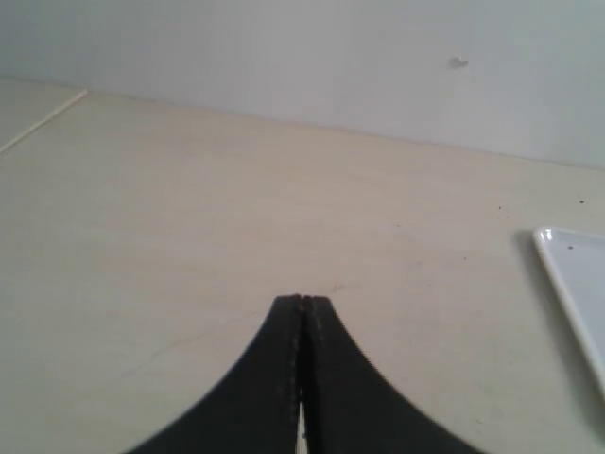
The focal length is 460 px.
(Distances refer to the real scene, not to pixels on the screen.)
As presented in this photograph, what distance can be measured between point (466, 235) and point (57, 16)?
22.64 inches

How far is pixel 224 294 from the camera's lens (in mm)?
370

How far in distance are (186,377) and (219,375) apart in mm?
21

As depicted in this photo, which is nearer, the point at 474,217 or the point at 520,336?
the point at 520,336

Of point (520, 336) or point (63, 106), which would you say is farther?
point (63, 106)

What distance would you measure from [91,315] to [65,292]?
3.3 centimetres

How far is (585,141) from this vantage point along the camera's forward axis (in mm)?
656

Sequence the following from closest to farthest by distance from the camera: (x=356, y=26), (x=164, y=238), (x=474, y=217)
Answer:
(x=164, y=238)
(x=474, y=217)
(x=356, y=26)

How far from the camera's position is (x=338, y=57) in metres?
0.610

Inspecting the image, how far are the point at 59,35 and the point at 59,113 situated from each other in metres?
0.111

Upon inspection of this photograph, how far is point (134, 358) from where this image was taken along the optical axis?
0.310m

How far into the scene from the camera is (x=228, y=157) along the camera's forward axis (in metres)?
0.565

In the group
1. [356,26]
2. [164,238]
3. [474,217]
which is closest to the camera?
[164,238]

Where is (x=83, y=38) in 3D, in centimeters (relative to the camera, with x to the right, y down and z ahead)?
(-28.9, -22.3, 62.5)

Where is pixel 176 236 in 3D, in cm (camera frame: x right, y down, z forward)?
(-11.3, 2.8, 42.4)

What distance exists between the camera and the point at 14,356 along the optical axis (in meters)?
0.300

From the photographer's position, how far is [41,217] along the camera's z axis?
42.4 centimetres

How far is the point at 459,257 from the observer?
451 mm

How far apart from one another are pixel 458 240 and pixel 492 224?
0.203ft

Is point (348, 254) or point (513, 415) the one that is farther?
point (348, 254)

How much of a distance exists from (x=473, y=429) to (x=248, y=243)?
0.759 feet

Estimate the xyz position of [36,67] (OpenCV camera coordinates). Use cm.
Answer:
(-37.0, -19.3, 65.8)

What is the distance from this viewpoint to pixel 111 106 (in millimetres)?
647
